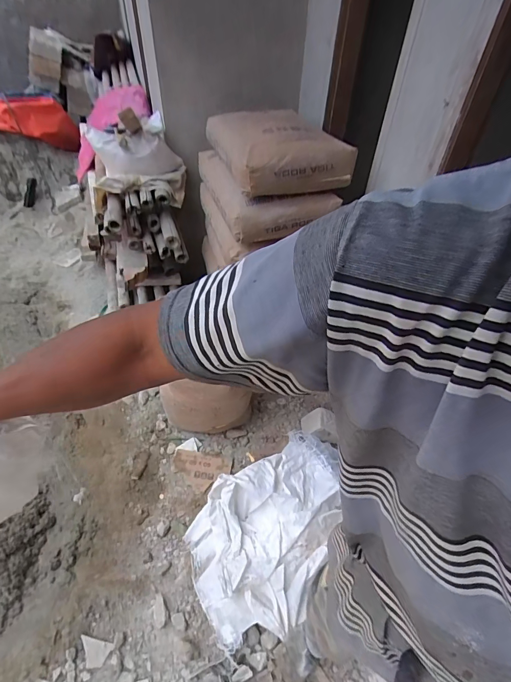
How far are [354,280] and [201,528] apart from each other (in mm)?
1233

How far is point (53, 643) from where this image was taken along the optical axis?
43.29 inches

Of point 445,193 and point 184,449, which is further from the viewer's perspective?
point 184,449

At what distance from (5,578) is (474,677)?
1426 mm

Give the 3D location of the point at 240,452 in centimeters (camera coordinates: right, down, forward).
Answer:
(-5.6, 43.1, 142.3)

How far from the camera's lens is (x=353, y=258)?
8.58 inches

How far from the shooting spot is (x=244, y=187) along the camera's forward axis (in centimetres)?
110.2

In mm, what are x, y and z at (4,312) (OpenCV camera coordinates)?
(-1233, -139, 1811)

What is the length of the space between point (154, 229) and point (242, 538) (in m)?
1.218

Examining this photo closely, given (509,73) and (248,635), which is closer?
(509,73)

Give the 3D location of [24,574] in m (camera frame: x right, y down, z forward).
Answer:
(-0.768, 0.778, 1.228)

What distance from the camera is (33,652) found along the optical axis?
42.84 inches

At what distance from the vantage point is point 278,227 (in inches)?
44.87

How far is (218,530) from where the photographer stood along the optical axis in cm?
119.5

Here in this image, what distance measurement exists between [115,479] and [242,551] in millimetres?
572

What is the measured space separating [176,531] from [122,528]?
0.193m

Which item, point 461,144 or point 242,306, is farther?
point 461,144

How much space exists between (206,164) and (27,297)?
1429 millimetres

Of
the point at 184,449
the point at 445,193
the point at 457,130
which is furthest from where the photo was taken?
the point at 184,449

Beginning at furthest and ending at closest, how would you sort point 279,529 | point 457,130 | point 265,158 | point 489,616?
point 279,529, point 265,158, point 457,130, point 489,616

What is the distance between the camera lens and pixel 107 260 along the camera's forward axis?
181.7 centimetres

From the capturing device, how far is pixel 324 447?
1.341 metres

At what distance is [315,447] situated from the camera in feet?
4.395
